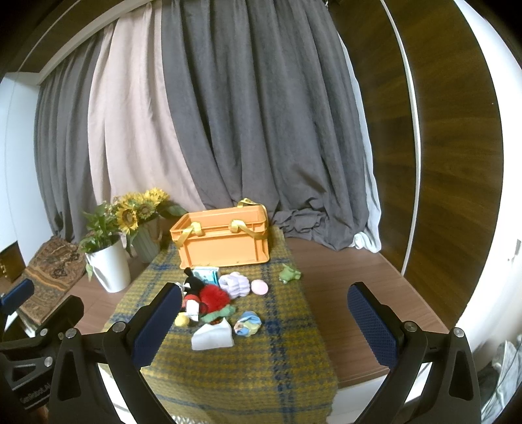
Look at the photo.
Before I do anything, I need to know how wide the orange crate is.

29.7 centimeters.

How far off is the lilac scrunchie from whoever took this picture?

44.9 centimeters.

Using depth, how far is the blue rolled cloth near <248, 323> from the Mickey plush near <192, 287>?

15.1 centimeters.

